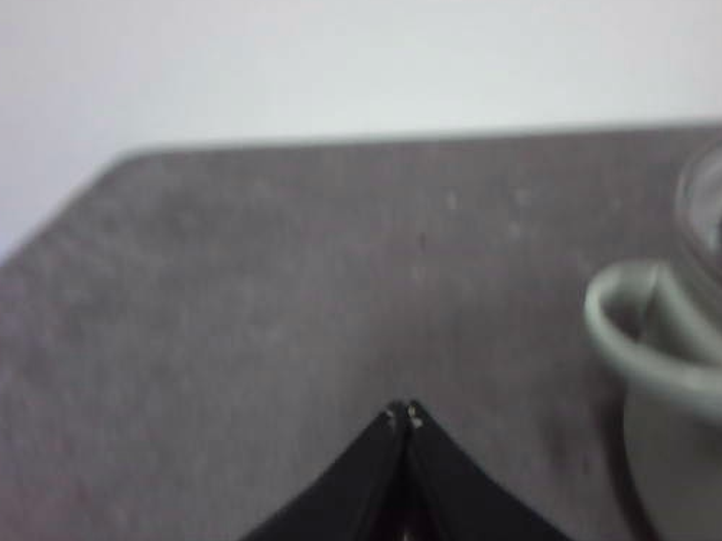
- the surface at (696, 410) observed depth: 7.0 inches
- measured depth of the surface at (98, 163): 31.8 inches
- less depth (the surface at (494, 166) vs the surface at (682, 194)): The surface at (682, 194)
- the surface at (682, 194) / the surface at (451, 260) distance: 10.3 inches
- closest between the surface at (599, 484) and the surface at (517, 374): The surface at (599, 484)
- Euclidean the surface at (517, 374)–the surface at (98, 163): 24.4 inches
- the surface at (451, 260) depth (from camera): 19.6 inches
